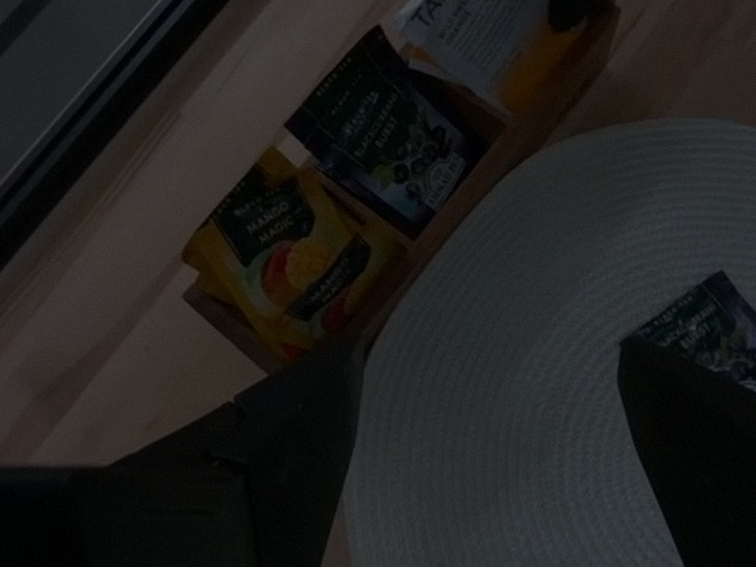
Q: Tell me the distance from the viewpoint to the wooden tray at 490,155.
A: ~28.1 cm
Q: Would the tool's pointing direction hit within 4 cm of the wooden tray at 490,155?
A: yes
